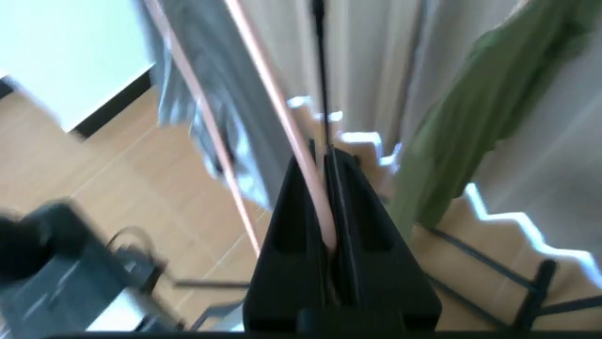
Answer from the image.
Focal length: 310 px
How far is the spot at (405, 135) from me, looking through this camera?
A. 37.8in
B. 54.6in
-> A
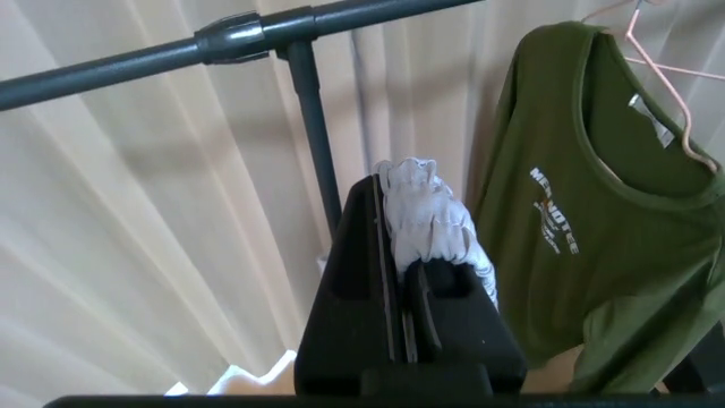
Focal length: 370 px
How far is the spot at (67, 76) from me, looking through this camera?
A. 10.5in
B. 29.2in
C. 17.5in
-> A
